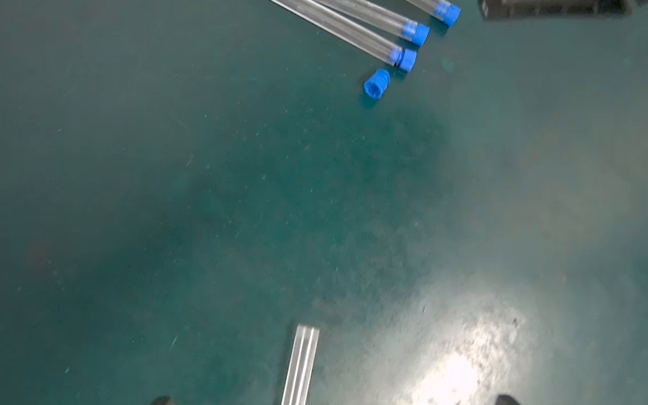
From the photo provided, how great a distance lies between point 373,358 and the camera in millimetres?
273

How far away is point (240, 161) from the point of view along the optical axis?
0.956 ft

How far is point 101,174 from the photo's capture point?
270 millimetres

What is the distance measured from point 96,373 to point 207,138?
16.1 centimetres

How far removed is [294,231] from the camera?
0.285 m

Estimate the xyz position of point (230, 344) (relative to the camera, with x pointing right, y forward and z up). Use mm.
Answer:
(-62, 258, -88)

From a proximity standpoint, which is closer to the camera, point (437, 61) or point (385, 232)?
point (385, 232)

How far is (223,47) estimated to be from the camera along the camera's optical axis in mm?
312

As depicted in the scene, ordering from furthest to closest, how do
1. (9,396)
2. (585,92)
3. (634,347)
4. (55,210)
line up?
(585,92)
(634,347)
(55,210)
(9,396)

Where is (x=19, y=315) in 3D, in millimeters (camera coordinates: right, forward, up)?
(-187, 240, -65)

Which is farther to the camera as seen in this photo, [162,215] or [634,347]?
[634,347]

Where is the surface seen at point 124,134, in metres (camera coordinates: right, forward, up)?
(-0.143, 0.280, 0.046)

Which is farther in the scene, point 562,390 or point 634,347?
point 634,347

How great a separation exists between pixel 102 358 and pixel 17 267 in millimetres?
76

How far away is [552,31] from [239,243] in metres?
0.367

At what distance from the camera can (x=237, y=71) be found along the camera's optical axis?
12.19 inches

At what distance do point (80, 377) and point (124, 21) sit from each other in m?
0.240

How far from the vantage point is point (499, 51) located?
36.7 centimetres

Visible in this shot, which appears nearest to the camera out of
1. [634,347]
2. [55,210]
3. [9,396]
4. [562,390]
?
[9,396]

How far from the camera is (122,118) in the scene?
283mm

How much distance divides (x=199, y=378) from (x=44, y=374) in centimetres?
9.0

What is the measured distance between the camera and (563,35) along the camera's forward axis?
389 mm

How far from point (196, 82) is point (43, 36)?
0.365 ft
